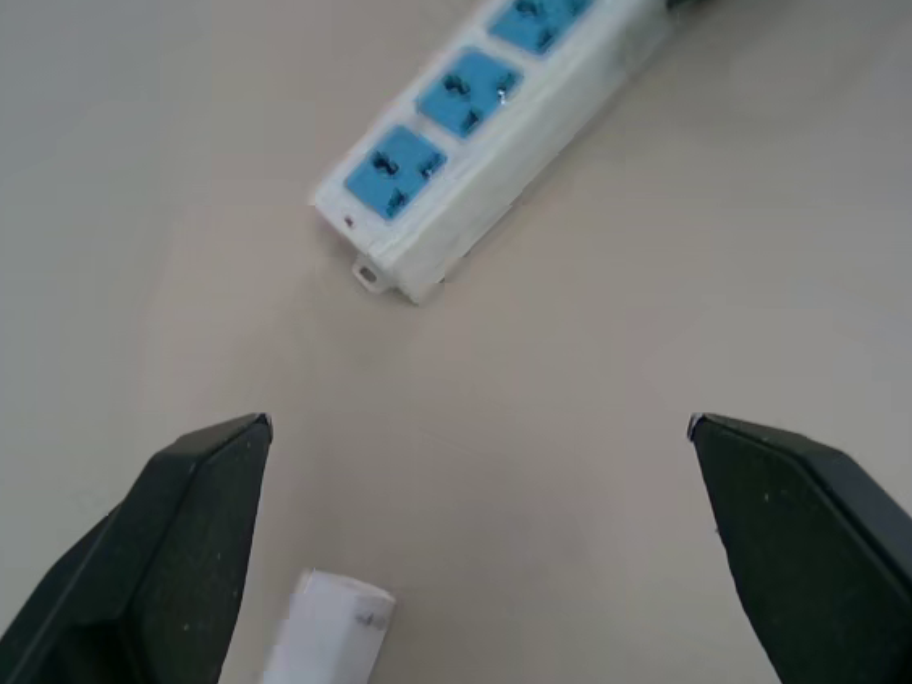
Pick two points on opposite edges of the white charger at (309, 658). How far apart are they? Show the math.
Physical size ≈ 3.2 cm
Opposite edges: (274, 647), (367, 678)
Size in pixels = √((367 - 274)² + (678 - 647)²) = 98 px
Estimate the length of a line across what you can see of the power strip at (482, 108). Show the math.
Physical size ≈ 5.9 cm
Opposite edges: (432, 61), (544, 166)
Size in pixels = √((544 - 432)² + (166 - 61)²) = 154 px
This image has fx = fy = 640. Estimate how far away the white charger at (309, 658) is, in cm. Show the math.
Distance = focal length · physical size / size in pixels = 640 · 3.2 / 98 = 20.9 cm
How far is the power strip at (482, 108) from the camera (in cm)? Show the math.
Distance = focal length · physical size / size in pixels = 640 · 5.9 / 154 = 24.5 cm
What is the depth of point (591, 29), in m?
0.225
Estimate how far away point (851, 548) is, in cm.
6.5
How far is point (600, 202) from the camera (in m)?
0.235
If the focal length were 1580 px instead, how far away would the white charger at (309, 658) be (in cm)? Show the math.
Distance = focal length · physical size / size in pixels = 1580 · 3.2 / 98 = 51.6 cm
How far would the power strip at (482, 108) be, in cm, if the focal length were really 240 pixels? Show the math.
Distance = focal length · physical size / size in pixels = 240 · 5.9 / 154 = 9.2 cm
